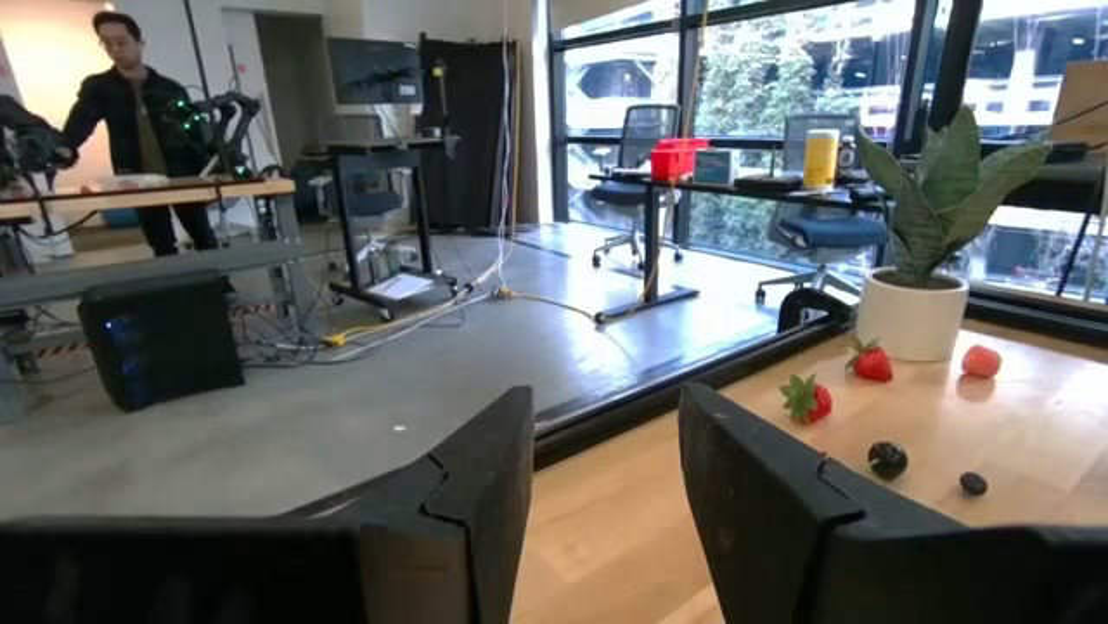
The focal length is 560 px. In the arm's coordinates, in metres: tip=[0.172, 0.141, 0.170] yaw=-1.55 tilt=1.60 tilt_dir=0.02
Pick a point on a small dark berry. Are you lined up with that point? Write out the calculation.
Small dark berry: pixel (887, 453)
Where the gripper would land if lowered straight down: below the picture
Offset right in the picture ~ 0.220 m
Offset up in the picture ~ 0.243 m
Picture right, in the arm's axes = (cos(yaw), sin(yaw)) = (cos(-1.55), sin(-1.55)) = (0.021, -1.000)
Picture up, in the arm's axes = (-sin(yaw), cos(yaw)) = (1.000, 0.021)
Move = offset right * picture right + offset up * picture up = 0.220 * (0.021, -1.000) + 0.243 * (1.000, 0.021) = (0.248, -0.215) m
Target = tip + move = (0.172, 0.141) + (0.248, -0.215) = (0.420, -0.074) m
Distance to move = sqrt(0.248**2 + (-0.215)**2) = 0.328 m
Lined up (within 0.02 m)? 0.328 >= 0.02, so no
